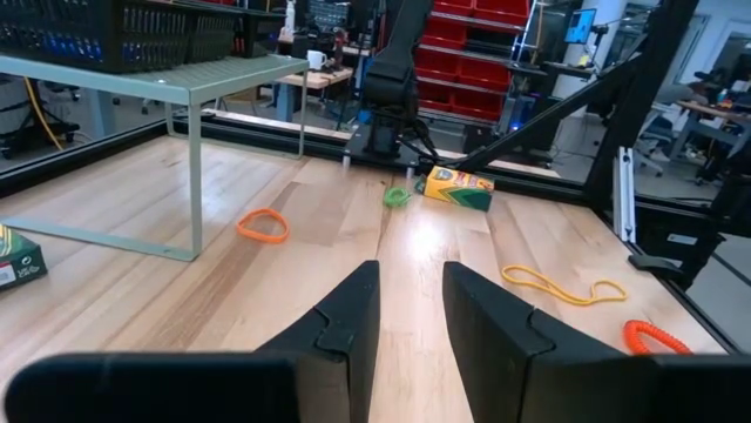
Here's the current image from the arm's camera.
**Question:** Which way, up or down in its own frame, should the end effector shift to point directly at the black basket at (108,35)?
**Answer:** up

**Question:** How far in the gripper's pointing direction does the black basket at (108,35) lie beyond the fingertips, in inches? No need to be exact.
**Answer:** 8 in

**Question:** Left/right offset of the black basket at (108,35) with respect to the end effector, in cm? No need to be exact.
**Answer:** 20 cm left

